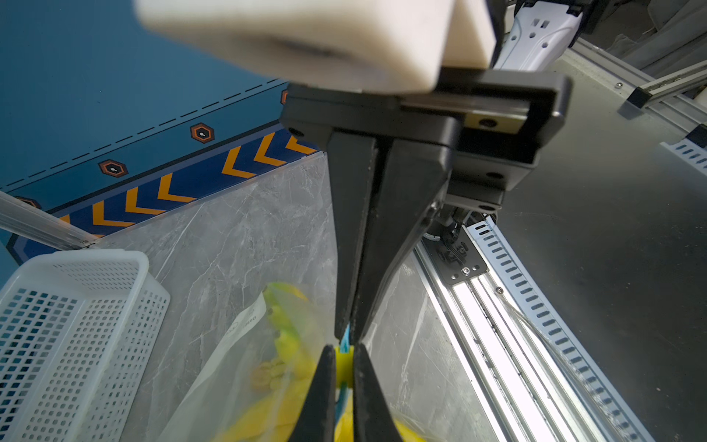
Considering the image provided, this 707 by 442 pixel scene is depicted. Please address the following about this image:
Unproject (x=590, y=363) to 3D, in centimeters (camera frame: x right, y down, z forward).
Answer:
(30.8, 17.3, 31.2)

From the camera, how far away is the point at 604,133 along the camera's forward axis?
1.537ft

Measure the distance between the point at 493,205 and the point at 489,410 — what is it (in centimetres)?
31.8

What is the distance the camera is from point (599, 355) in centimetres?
31.4

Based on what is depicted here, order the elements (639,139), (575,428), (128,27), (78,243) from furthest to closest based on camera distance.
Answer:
(78,243), (639,139), (128,27), (575,428)

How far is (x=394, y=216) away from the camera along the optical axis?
0.293 feet

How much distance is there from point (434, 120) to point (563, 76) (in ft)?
0.121

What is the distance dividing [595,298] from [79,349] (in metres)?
0.827

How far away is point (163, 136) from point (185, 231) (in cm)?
18.5

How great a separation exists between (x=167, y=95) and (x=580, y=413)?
74.5cm

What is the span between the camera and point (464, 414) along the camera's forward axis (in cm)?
30.9

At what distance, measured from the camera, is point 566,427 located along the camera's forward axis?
0.289 metres

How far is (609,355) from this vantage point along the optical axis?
31.2 centimetres

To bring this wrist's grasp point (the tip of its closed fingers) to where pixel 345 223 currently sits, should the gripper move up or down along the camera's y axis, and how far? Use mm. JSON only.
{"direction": "up", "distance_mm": 48}

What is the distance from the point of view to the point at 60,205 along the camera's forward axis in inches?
21.28

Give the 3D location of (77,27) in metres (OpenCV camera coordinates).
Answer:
(-0.375, -0.249, 0.346)

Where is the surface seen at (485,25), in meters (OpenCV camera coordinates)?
(0.040, -0.052, 0.072)

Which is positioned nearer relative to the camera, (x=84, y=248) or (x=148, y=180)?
(x=148, y=180)

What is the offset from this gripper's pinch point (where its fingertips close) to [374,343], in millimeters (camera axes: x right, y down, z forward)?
(42, 124, 270)

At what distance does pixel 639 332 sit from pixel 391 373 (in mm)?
320

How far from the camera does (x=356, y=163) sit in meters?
0.093

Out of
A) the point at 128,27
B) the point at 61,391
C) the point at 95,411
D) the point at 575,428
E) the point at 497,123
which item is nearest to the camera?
the point at 497,123

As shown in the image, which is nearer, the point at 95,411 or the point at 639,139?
the point at 95,411

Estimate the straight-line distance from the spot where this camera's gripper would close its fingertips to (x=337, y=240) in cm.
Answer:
4.2

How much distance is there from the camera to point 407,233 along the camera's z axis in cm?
8.9

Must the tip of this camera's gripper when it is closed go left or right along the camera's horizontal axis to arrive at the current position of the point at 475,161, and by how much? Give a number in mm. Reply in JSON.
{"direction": "right", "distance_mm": 51}

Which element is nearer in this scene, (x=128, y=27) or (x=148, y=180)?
(x=128, y=27)
